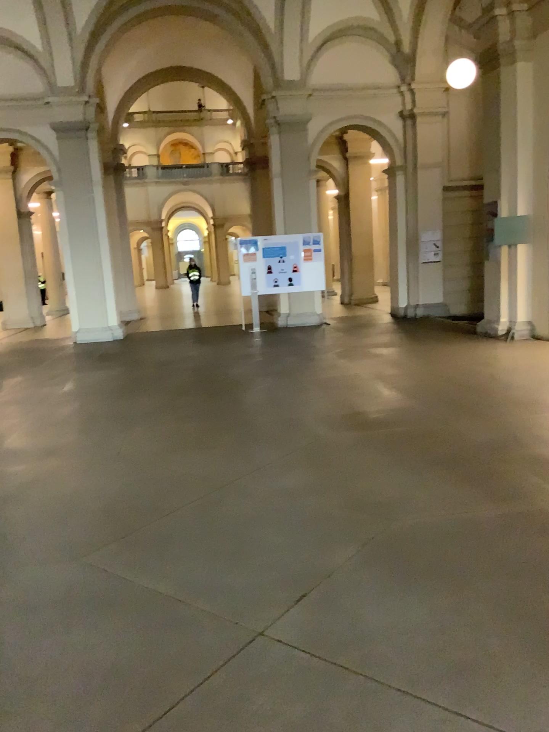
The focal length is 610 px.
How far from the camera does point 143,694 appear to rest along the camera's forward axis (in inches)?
78.8

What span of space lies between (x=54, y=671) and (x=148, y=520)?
1.25m

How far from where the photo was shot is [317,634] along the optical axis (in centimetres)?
227

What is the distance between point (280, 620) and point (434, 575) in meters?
0.73

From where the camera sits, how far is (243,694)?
6.51 feet

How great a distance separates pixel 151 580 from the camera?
2.73m

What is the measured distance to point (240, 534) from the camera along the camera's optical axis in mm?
3150

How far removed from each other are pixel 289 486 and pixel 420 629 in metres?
1.60

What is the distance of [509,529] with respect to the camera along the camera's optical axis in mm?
3025

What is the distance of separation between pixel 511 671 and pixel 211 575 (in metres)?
1.30

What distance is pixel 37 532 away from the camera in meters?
3.33

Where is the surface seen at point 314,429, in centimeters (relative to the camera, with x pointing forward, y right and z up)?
(488, 33, -57)

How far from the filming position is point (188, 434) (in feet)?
16.0

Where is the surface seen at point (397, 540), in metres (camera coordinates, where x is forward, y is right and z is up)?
(2.98, 0.61, -0.90)

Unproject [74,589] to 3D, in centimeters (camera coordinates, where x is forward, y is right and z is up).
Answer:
(270, -88, -103)

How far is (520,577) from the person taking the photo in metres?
2.58
